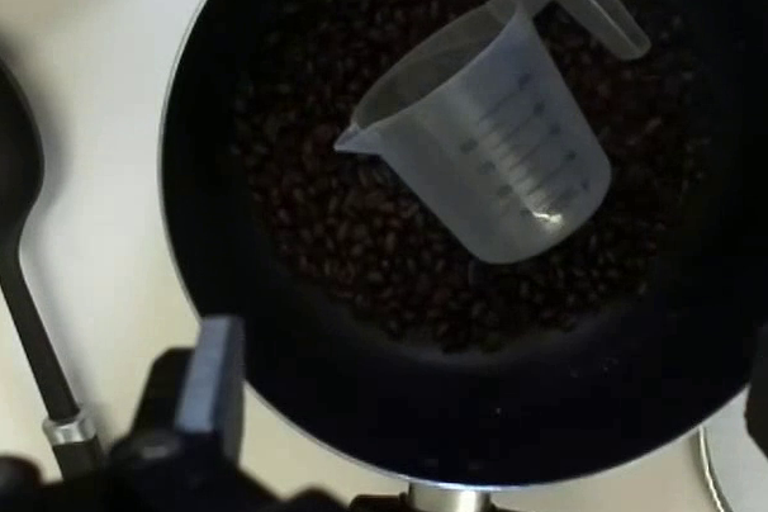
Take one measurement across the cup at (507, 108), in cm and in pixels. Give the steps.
Physical size ≈ 10.3 cm
Edges: (440, 30), (595, 210)
Apparent size = sqrt((595 - 440)^2 + (210 - 30)^2) = 238 px
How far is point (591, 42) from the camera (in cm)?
39.7
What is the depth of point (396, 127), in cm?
36.2
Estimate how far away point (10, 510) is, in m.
0.100
